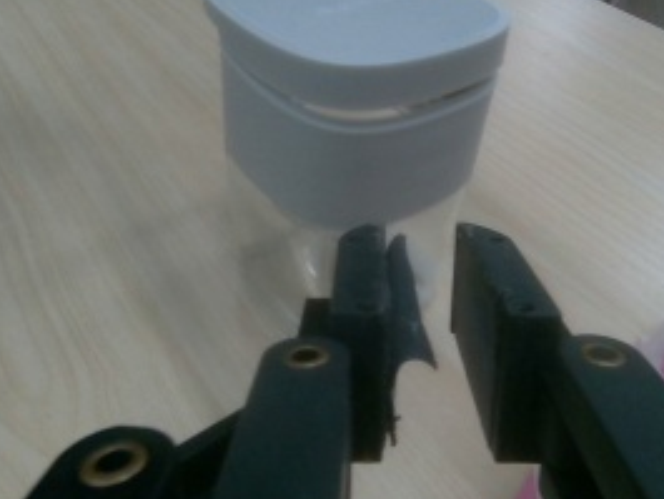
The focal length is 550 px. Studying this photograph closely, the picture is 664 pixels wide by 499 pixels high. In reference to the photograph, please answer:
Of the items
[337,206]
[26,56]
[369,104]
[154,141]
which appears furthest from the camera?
[26,56]

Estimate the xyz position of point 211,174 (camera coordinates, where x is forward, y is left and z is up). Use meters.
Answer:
(0.275, 0.059, 0.038)

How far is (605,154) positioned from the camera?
1.036ft

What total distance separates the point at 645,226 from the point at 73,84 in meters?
0.328

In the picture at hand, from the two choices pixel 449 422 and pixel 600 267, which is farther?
pixel 600 267

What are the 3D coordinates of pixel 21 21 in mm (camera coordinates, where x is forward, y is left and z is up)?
(371, 206, 152)

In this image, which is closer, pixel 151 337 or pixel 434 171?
pixel 434 171

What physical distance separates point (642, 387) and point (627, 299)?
7.92 inches

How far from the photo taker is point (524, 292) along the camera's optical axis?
0.254ft

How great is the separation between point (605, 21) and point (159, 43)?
0.377 m

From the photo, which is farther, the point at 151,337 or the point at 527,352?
the point at 151,337

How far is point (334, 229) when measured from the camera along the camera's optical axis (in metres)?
0.158

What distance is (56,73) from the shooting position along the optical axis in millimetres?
329

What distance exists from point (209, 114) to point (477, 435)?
0.732ft

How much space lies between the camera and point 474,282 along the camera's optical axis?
0.088 m

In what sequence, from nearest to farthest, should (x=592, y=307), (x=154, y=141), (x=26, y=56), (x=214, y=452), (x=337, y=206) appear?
(x=214, y=452), (x=337, y=206), (x=592, y=307), (x=154, y=141), (x=26, y=56)

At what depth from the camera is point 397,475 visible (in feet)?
0.583

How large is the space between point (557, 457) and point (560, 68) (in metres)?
0.383

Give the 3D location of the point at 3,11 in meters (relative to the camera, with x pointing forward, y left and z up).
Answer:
(0.378, 0.222, 0.162)

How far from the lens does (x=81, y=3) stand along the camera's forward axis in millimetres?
396

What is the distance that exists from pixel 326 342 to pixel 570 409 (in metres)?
0.031

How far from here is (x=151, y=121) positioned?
303mm

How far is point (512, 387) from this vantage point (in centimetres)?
7.5
